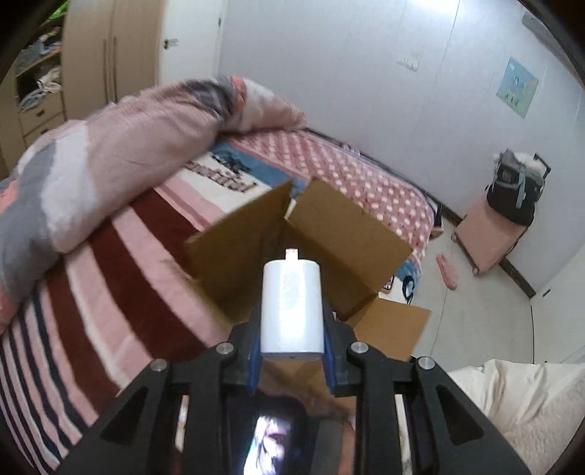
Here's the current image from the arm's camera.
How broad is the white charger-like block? 28 mm
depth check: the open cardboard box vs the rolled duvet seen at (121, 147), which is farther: the rolled duvet
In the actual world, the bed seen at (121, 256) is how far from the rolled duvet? 261 mm
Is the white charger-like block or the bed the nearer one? the white charger-like block
